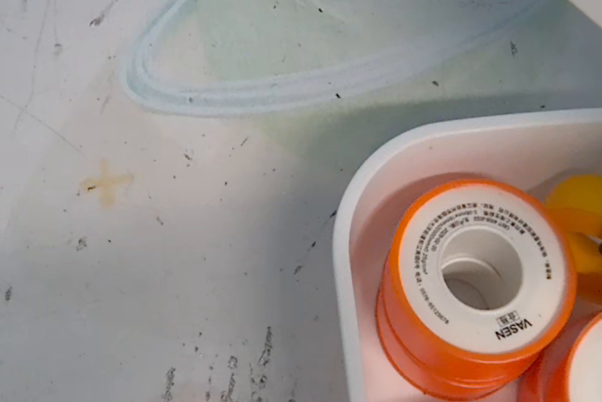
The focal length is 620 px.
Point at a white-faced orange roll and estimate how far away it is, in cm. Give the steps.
Position in the image: (476, 283)
Endpoints: (442, 396), (511, 187)
Size in pixels = √((511 - 442)² + (396 - 187)²) = 220 px
Physical size ≈ 8.4 cm
Distance = focal length × physical size / size in pixels = 620 × 8.4 / 220 = 23.7 cm
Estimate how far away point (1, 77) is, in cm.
31.3
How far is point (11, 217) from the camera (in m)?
0.29
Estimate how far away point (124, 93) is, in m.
0.31
